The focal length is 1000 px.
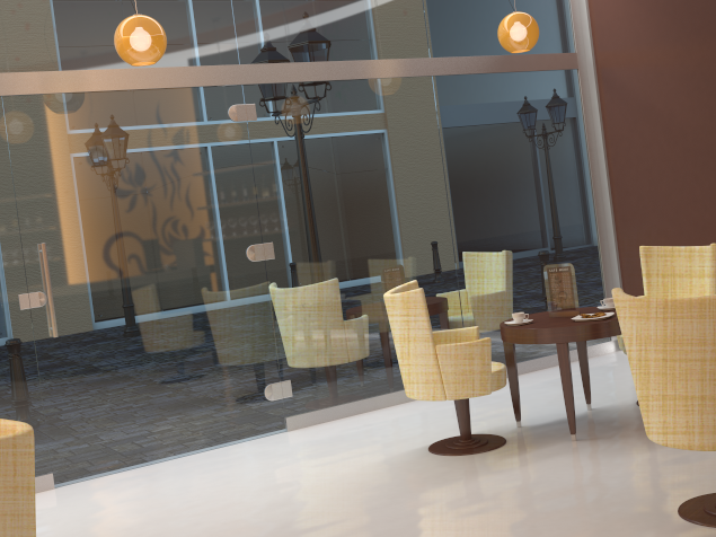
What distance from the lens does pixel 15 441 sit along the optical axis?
2.77 m

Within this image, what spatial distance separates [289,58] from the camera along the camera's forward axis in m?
7.28

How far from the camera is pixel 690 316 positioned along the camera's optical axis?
3.98 m

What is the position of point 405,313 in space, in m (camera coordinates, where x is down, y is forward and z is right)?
(0.26, 5.82, 0.28)

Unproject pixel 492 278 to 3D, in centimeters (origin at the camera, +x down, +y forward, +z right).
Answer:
(8, 815, 110)

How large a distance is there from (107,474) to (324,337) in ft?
5.88

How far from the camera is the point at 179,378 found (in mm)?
6843

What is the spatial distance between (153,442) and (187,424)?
0.84 ft

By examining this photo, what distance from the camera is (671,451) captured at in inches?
213

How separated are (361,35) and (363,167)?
101 centimetres

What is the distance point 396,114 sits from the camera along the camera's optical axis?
25.3 ft

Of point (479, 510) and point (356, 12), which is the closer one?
point (479, 510)

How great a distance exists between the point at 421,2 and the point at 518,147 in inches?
57.0

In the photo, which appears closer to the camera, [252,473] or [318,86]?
[252,473]

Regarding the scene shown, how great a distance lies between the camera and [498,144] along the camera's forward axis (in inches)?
323

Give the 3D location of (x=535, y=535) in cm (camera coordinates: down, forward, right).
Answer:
(116, 438, 77)

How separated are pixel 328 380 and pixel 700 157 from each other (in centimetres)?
339

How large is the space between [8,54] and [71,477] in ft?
8.91

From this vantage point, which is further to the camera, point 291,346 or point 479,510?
point 291,346

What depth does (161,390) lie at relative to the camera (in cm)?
678

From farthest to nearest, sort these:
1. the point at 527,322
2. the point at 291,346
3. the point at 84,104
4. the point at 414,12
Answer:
the point at 414,12
the point at 291,346
the point at 84,104
the point at 527,322

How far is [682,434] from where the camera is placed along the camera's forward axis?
4118 mm

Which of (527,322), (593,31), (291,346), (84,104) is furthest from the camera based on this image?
(593,31)
